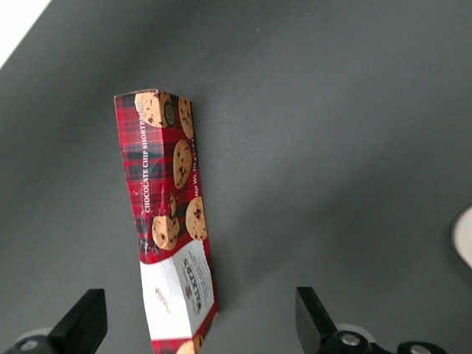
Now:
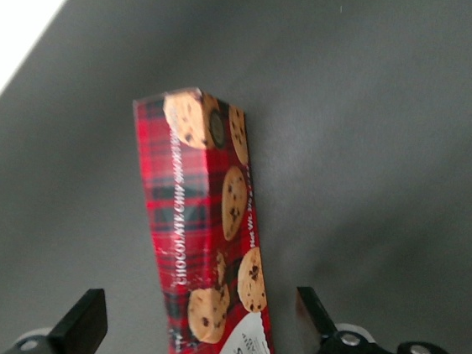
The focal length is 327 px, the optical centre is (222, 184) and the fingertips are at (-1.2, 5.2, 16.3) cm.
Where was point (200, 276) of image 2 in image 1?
[159, 208]
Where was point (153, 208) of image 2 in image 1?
[128, 165]
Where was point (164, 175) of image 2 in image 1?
[135, 144]
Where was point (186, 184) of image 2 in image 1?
[149, 150]
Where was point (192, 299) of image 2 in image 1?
[154, 222]
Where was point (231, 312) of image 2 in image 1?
[180, 236]
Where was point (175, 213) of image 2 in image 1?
[143, 168]
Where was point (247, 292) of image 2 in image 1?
[192, 226]
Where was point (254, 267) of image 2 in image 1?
[197, 209]
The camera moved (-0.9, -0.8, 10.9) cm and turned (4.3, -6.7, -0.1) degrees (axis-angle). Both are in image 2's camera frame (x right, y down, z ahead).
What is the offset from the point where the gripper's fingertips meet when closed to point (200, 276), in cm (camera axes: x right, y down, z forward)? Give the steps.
Same point in image 1: (159, 208)
Lens distortion: small
With the camera's turn undone = (159, 208) rotated by (-4.3, 6.7, 0.1) degrees = (198, 232)
Parallax in y = 232 − 276 = -44 px
Pixels from centre = 232 − 184 = 48 px
Depth = (focal length × move down − pixels from centre × move ahead) / parallax = (327 × (-0.8) − 48 × 10.9) / (-44) = (-261.6 − 523.2) / (-44) = -784.8 / (-44) = 17.8 cm
Right of the camera = (x − centre x) × depth / focal length = (200 − 222) × 17.8 / 327 = -1.2 cm
Down from the camera = (y − centre y) × depth / focal length = (276 − 184) × 17.8 / 327 = 5.0 cm
Offset = (right, down, depth) − fingertips = (-1.2, 5.0, 17.8) − (-1.2, 5.2, 16.3) = (0.0, -0.2, 1.5) cm
If I closed now, would that point be between the fingertips? maybe
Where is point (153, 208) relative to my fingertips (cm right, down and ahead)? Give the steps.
Same point in image 1: (128, 165)
Lens distortion: small
With the camera's turn undone = (128, 165) rotated by (-4.3, 6.7, 0.1) degrees = (168, 190)
Parallax in y = 190 − 208 = -18 px
Pixels from centre = 190 − 184 = 6 px
Depth = (focal length × move down − pixels from centre × move ahead) / parallax = (327 × (-0.8) − 6 × 10.9) / (-18) = (-261.6 − 65.4) / (-18) = -327 / (-18) = 18.2 cm
Right of the camera = (x − centre x) × depth / focal length = (153 − 222) × 18.2 / 327 = -3.8 cm
Down from the camera = (y − centre y) × depth / focal length = (208 − 184) × 18.2 / 327 = 1.3 cm
Offset = (right, down, depth) − fingertips = (-3.8, 1.3, 18.2) − (-1.2, 5.2, 16.3) = (-2.6, -3.9, 1.9) cm
If I closed now, would that point be between the fingertips? no
